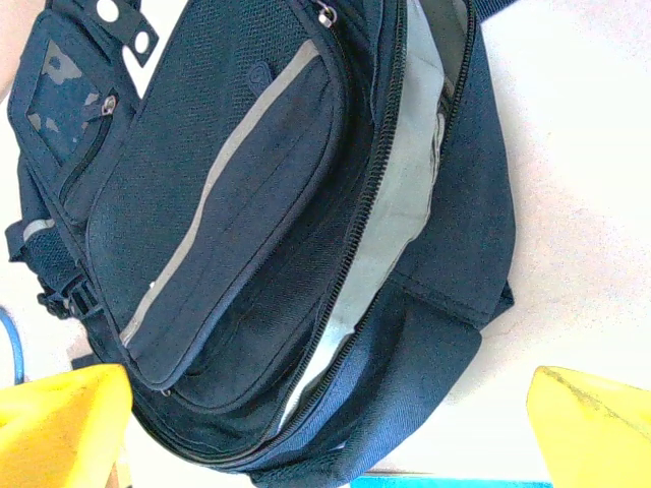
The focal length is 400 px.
**Question:** the depth at the point at [81, 221]? Roughly is fine.
**Answer:** About 31 cm

**Question:** In three-dimensional space, how far apart are the student bag at [255, 203] and the point at [406, 296]? Roughly is fine.
**Answer:** About 8 cm

**Question:** Given the point at [37, 159] and the point at [305, 99], return the one farther from the camera.
**Answer:** The point at [37, 159]

**Question:** Could you estimate how far the point at [196, 166] is from the camera? Roughly is fine.
**Answer:** About 24 cm

**Question:** Work out how far the student bag at [255, 203] is from the camera's viewpoint. Roughly is fine.
**Answer:** About 19 cm

